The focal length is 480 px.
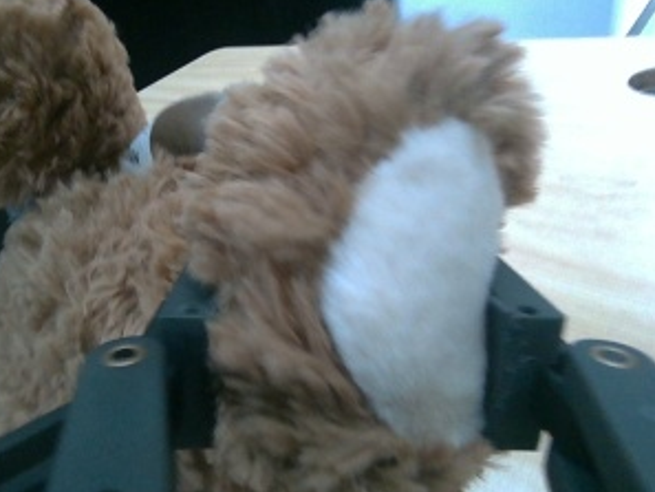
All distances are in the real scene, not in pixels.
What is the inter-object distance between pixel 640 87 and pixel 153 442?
0.40m

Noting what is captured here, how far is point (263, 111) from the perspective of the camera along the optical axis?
0.280 feet

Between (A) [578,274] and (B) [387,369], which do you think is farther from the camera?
(A) [578,274]

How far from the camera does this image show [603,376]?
0.219 ft

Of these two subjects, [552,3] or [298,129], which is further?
[552,3]

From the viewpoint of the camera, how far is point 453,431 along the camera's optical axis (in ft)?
0.26

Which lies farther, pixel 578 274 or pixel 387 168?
pixel 578 274

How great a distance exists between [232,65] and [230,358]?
1.957 ft

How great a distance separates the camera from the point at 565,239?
24.3 cm

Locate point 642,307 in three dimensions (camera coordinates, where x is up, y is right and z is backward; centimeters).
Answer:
(-2.5, 12.9, -20.4)

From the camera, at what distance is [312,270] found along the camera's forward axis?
0.08m

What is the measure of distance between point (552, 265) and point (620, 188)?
73 mm

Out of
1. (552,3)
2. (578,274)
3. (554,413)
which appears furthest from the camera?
(552,3)

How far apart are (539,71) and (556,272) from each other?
238mm

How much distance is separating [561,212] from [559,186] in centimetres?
2.5

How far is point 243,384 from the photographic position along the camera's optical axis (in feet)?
0.24

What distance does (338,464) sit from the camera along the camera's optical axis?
0.07 meters

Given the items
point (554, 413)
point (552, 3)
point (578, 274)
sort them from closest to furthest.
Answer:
point (554, 413), point (578, 274), point (552, 3)

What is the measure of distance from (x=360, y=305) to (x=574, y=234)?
20.7 centimetres

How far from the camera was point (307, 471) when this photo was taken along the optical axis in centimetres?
7.5

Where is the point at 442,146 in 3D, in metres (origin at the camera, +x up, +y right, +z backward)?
(0.016, 0.019, -0.081)

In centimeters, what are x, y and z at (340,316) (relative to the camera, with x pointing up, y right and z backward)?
(-1.1, 0.2, -7.5)

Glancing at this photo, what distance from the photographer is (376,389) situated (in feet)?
0.25
